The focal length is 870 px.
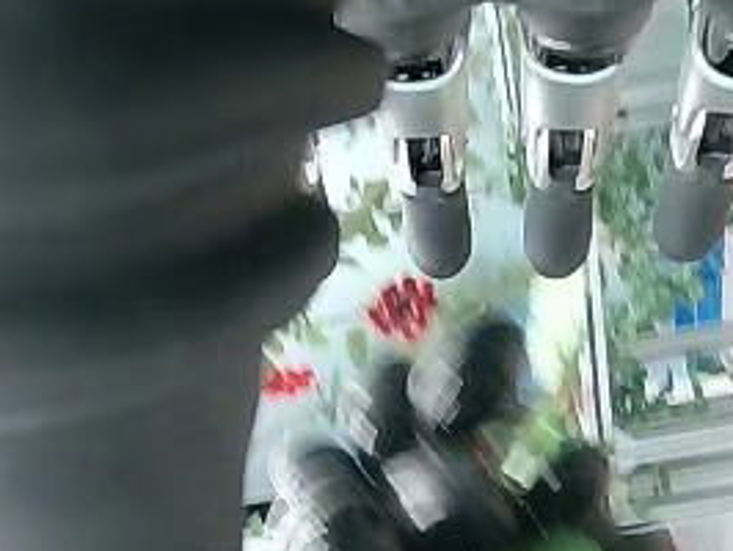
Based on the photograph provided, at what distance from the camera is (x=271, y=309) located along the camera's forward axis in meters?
0.069

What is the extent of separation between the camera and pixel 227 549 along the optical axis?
0.079 m

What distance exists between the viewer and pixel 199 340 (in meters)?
0.065

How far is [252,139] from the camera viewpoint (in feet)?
0.203

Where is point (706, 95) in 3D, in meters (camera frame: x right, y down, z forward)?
(0.058, -0.030, 0.154)

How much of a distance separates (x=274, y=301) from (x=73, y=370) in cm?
1.6

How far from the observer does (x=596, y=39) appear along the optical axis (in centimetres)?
14.9

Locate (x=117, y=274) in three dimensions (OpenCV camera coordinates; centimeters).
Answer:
(-1.6, 0.0, 6.0)

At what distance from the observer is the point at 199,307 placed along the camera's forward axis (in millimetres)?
64

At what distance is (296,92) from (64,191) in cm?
1.7

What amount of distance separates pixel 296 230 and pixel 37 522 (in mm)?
30

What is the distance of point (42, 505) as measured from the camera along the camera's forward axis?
0.067m

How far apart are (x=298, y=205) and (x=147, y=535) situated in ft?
0.098

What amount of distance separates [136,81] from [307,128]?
0.015 metres

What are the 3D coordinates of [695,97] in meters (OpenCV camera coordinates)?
(0.057, -0.030, 0.157)

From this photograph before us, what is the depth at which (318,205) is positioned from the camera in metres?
0.074

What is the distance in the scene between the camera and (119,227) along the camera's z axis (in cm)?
5.9
